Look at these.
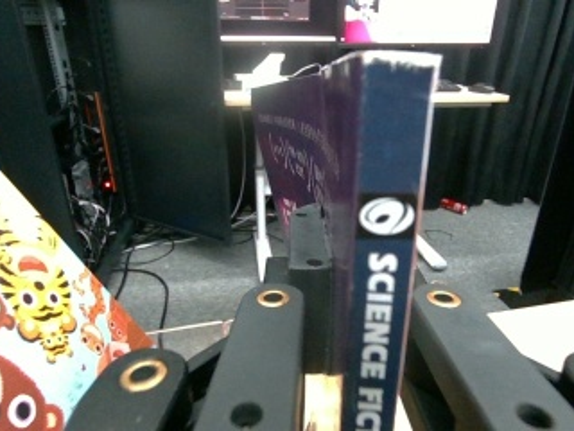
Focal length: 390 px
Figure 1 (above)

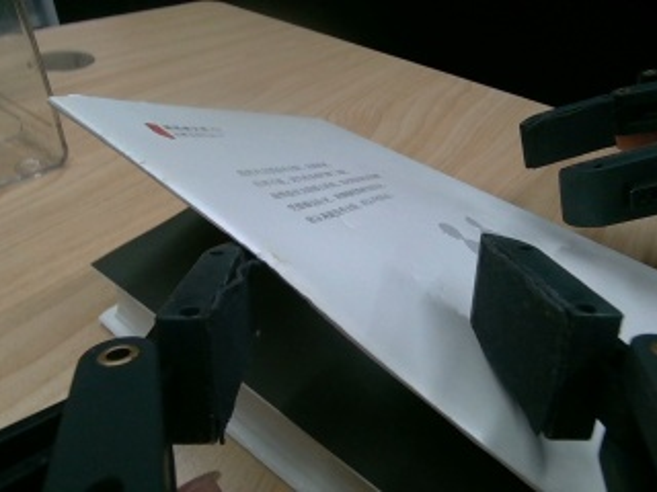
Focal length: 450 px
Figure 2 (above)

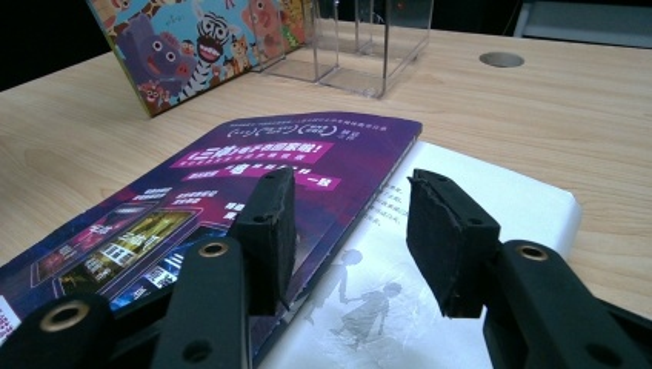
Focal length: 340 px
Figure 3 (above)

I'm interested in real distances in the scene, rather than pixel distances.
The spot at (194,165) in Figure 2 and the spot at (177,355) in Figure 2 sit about 5.4cm from each other.
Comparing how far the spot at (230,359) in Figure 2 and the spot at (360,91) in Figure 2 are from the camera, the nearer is the spot at (230,359) in Figure 2.
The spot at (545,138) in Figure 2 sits 20.8cm from the camera.
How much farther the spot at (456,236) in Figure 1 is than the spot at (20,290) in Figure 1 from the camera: 183.0cm.
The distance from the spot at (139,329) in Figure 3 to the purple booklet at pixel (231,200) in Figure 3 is 11.1cm.
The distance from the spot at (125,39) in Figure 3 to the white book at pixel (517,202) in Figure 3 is 33.3cm.
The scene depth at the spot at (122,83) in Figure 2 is 35.0cm.
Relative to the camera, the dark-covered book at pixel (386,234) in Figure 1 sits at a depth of 5.4cm.
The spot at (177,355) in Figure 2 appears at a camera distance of 6.6cm.
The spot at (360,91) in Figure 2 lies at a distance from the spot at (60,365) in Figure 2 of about 31.7cm.
